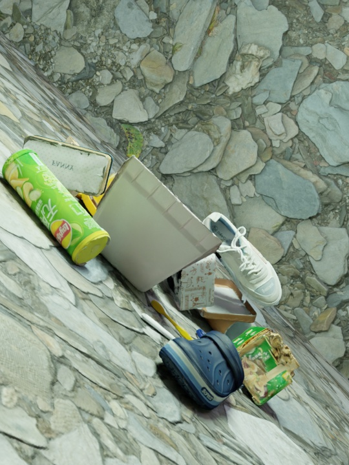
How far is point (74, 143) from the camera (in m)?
1.19
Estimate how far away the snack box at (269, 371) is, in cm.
117.4
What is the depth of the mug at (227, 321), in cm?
137.6
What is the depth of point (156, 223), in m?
1.06
